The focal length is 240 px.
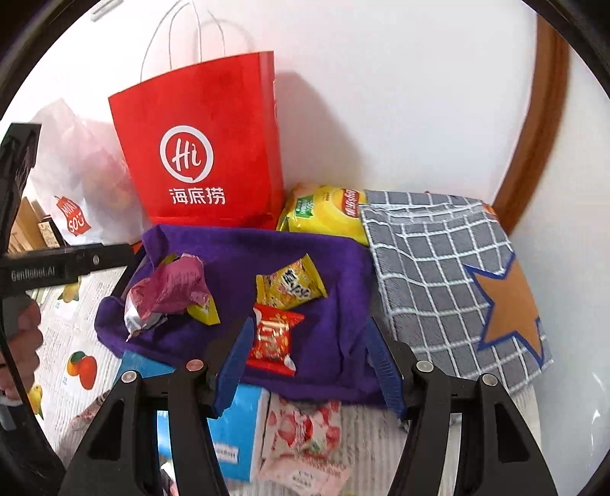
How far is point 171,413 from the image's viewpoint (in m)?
0.049

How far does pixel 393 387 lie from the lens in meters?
0.072

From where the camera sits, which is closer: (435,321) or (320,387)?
(320,387)

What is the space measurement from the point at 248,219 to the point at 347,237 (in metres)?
0.141

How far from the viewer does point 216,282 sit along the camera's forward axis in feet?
0.988

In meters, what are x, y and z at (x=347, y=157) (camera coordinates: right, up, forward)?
(0.064, 0.173, 0.370)

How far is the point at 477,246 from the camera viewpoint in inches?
11.70

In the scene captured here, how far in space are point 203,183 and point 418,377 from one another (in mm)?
313

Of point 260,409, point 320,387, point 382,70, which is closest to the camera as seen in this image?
point 260,409

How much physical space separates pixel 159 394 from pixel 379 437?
0.216 metres

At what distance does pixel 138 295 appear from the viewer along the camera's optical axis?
22.1cm

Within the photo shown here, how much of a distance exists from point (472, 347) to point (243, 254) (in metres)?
0.333

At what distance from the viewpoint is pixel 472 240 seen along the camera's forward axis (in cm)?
30.2

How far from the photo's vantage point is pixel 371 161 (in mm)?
372

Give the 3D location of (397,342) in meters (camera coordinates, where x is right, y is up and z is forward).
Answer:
(0.036, -0.033, 0.087)

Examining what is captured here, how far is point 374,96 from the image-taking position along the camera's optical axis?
284mm

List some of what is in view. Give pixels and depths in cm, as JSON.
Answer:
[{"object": "pink packets", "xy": [168, 294], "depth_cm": 21.1}, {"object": "red packet", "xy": [273, 336], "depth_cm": 22.7}, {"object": "grey checked cloth", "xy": [439, 267], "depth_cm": 29.5}, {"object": "blue box", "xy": [236, 431], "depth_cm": 13.8}, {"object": "pink strawberry packet", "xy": [305, 439], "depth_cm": 16.3}, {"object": "purple cloth", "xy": [236, 248], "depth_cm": 33.5}]

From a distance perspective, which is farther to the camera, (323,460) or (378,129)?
(378,129)
